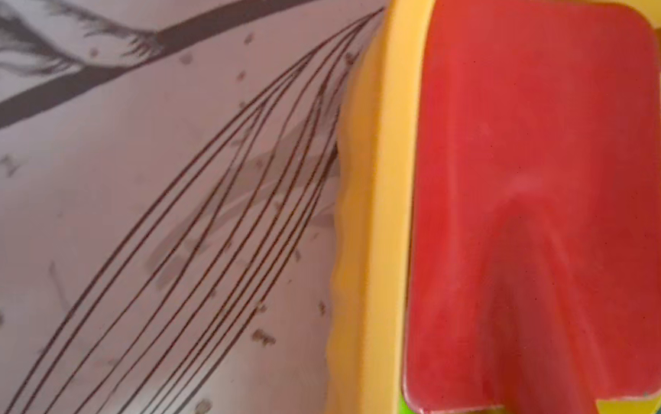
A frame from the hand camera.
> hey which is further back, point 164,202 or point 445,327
Point 164,202.
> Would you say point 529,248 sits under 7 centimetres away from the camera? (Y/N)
N.
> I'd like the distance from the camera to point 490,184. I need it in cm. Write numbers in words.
Ten centimetres.
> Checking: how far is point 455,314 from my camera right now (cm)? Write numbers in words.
Ten centimetres.
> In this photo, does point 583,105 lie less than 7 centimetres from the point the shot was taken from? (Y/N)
N.
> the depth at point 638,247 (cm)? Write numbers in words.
Eleven centimetres.
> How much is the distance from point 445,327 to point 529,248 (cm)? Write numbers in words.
Two centimetres.
